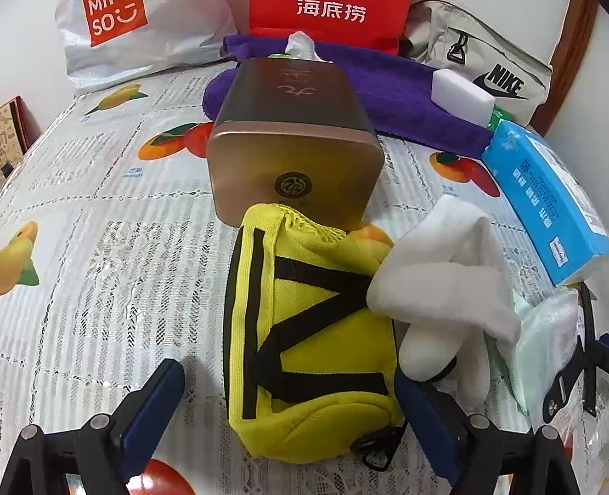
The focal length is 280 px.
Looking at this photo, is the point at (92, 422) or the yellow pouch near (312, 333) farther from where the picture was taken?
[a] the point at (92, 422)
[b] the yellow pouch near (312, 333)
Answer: b
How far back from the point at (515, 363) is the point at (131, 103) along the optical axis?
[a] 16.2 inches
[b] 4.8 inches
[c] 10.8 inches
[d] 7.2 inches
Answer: b
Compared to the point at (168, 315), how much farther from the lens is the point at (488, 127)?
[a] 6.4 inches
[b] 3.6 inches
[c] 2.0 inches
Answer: a
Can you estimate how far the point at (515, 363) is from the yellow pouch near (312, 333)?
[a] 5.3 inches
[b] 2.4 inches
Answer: a
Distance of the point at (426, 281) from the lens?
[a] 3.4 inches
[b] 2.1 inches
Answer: a
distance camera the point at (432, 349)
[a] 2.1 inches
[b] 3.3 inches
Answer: b
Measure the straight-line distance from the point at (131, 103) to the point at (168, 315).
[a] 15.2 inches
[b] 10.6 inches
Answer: b
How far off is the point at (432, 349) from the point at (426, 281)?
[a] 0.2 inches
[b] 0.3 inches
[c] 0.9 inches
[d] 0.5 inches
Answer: c
